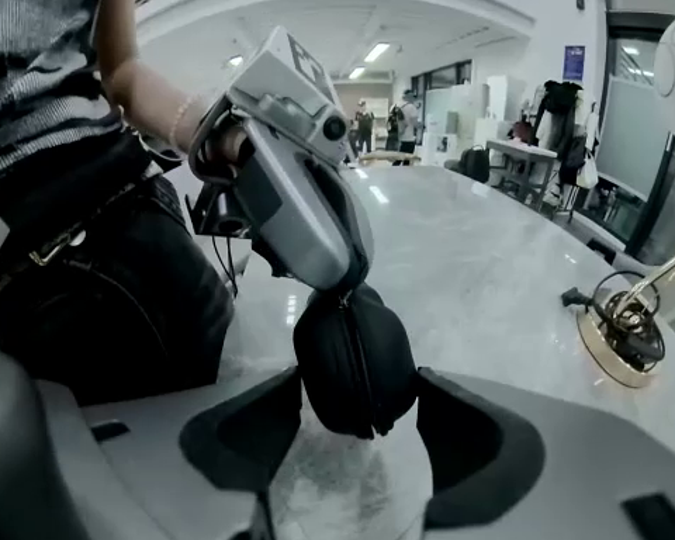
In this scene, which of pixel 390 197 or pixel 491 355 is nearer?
pixel 491 355

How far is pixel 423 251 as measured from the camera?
12.75 inches

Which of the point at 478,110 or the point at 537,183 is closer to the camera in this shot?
the point at 537,183

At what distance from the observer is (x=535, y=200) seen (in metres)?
1.771

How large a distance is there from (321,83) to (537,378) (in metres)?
0.327

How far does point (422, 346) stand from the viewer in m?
0.198

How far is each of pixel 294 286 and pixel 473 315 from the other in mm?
236

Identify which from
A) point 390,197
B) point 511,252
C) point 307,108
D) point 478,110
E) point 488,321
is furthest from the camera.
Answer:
point 478,110

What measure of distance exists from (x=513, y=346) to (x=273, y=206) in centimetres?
25.5

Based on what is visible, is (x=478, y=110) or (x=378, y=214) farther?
(x=478, y=110)

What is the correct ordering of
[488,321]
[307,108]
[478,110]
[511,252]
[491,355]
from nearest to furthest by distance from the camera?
1. [307,108]
2. [491,355]
3. [488,321]
4. [511,252]
5. [478,110]

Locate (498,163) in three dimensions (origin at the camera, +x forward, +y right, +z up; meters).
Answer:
(1.976, 1.918, 1.299)

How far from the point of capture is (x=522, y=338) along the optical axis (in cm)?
17.8

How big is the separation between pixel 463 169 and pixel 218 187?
7.899ft

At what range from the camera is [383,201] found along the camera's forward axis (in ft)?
1.638

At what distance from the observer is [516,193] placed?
208.6cm

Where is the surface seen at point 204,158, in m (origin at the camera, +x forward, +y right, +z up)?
(0.126, -0.093, 0.076)

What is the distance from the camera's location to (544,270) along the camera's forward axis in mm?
247

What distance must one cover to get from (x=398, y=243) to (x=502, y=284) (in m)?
0.176

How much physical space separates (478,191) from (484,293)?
0.445 metres

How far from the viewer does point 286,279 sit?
315mm

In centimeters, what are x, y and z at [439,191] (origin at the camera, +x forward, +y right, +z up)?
(53.1, 28.2, 22.0)

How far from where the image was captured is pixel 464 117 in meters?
2.613
